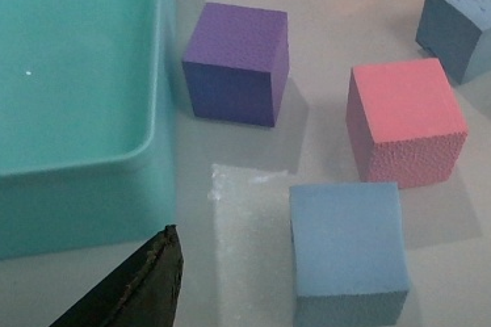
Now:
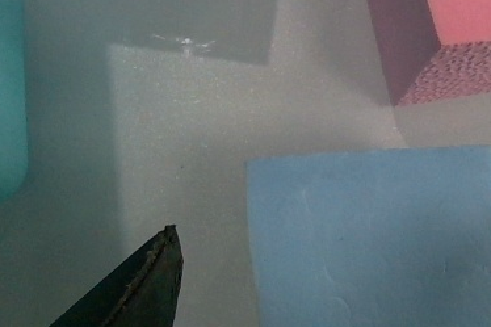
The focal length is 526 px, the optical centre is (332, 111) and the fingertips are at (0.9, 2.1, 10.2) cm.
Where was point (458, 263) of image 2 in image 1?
[381, 226]
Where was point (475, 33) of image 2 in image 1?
[389, 138]
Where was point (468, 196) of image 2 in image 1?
[385, 201]
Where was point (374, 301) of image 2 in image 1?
[344, 241]
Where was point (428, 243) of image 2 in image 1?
[368, 218]
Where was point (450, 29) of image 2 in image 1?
[378, 136]
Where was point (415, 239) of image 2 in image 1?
[362, 217]
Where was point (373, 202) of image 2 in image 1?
[344, 202]
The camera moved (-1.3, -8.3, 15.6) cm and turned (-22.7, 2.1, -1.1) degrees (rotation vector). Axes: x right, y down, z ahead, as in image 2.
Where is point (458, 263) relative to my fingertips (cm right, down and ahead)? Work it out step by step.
Same point in image 1: (381, 226)
Lens distortion: small
Corrected for the turn = (381, 226) rotated by (22.7, -2.1, 1.1) degrees = (361, 15)
Parallax in y = 15 − 263 = -248 px
Pixels from centre = 15 − 111 = -96 px
Depth = (focal length × move down − pixels from centre × move ahead) / parallax = (526 × (-8.3) − (-96) × 15.6) / (-248) = (-4365.8 − (-1497.6)) / (-248) = -2868.2 / (-248) = 11.6 cm
Right of the camera = (x − centre x) × depth / focal length = (458 − 332) × 11.6 / 526 = 2.8 cm
Down from the camera = (y − centre y) × depth / focal length = (263 − 111) × 11.6 / 526 = 3.4 cm
From the fingertips = (right, down, depth) − fingertips = (2.8, 3.4, 11.6) − (0.9, 2.1, 10.2) = (1.9, 1.3, 1.4) cm
Between the fingers? maybe
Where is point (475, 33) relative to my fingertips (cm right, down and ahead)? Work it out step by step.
Same point in image 1: (389, 138)
Lens distortion: small
Corrected for the turn = (389, 138) rotated by (22.7, -2.1, 1.1) degrees = (374, -77)
Parallax in y = -77 − 33 = -110 px
Pixels from centre = -77 − 111 = -188 px
Depth = (focal length × move down − pixels from centre × move ahead) / parallax = (526 × (-8.3) − (-188) × 15.6) / (-110) = (-4365.8 − (-2932.8)) / (-110) = -1433 / (-110) = 13.0 cm
Right of the camera = (x − centre x) × depth / focal length = (475 − 332) × 13.0 / 526 = 3.5 cm
Down from the camera = (y − centre y) × depth / focal length = (33 − 111) × 13.0 / 526 = -1.9 cm
From the fingertips = (right, down, depth) − fingertips = (3.5, -1.9, 13.0) − (0.9, 2.1, 10.2) = (2.6, -4.0, 2.8) cm
Between the fingers? no
